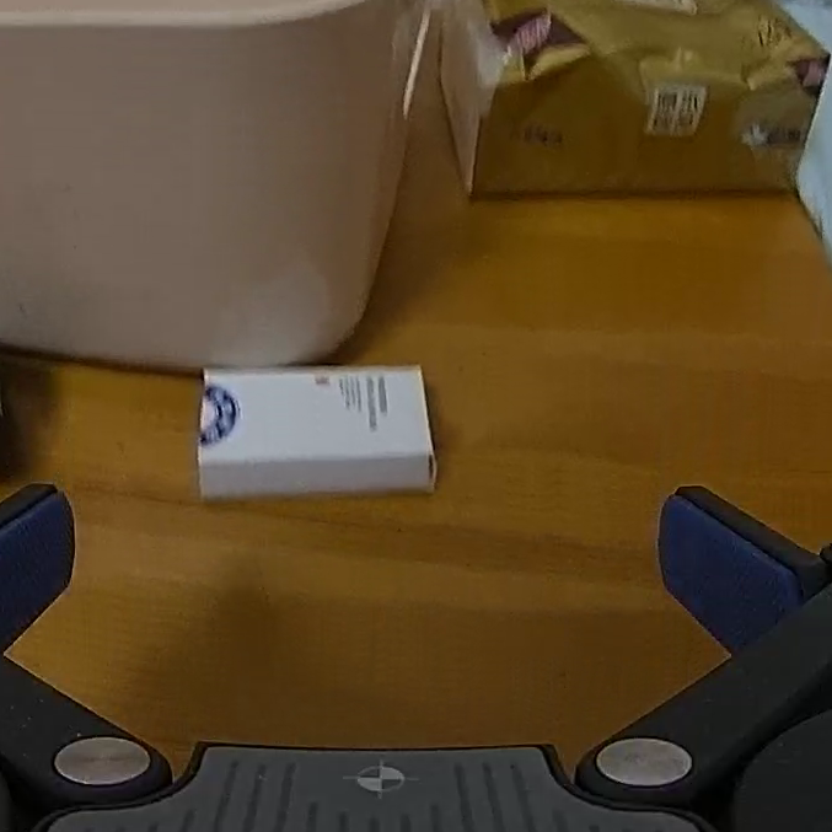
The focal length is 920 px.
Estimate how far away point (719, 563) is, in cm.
11.1
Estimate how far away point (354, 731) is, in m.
0.19
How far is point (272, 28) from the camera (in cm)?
17.4
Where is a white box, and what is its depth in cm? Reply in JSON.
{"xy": [315, 429], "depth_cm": 23.2}
